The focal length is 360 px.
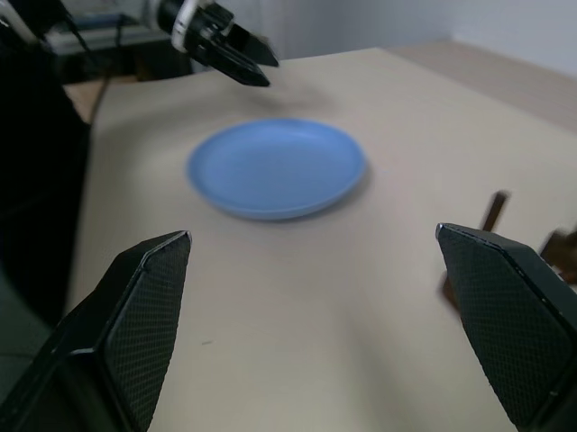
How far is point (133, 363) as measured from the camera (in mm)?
64

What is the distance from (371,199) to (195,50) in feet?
0.901

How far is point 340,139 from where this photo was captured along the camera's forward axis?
407mm

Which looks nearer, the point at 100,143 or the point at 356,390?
the point at 356,390

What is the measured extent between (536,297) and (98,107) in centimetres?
66.5

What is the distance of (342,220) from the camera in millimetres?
323

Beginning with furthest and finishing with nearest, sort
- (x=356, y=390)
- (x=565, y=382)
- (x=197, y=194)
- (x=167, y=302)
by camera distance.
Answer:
(x=197, y=194), (x=356, y=390), (x=167, y=302), (x=565, y=382)

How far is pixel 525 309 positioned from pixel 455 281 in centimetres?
2.7

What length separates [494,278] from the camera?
75mm

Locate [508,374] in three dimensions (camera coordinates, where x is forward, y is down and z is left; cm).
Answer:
(7.1, 3.2, -4.6)

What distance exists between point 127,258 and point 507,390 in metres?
0.083

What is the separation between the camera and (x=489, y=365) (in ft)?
0.252

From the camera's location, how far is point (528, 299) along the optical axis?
0.065m

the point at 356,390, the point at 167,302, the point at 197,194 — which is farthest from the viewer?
the point at 197,194

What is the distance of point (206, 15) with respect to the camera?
411mm

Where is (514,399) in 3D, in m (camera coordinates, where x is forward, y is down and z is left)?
(0.069, 0.036, -0.046)

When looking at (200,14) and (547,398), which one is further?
(200,14)

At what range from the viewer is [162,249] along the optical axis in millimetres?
81

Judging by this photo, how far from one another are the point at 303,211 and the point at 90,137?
1.247 feet

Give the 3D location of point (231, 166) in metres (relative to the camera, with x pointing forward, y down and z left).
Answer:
(0.403, -0.058, 0.059)

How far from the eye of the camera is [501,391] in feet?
0.239

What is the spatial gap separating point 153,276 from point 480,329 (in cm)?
7.4

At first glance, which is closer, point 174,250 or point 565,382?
point 565,382
